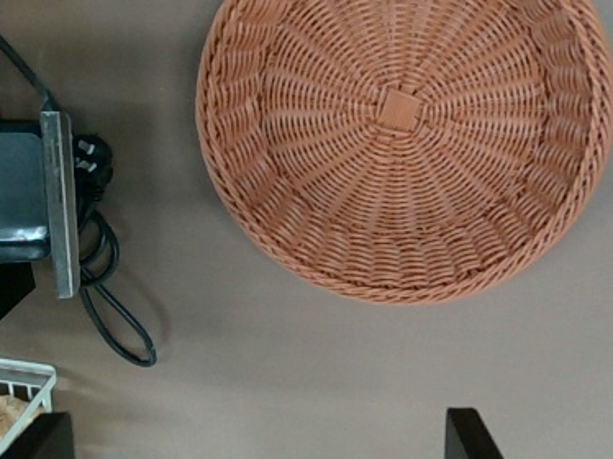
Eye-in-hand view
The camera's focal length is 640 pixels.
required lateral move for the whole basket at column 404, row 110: Right
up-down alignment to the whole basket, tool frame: 69 mm up
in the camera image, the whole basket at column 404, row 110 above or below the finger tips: Above
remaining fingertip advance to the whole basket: 341 mm
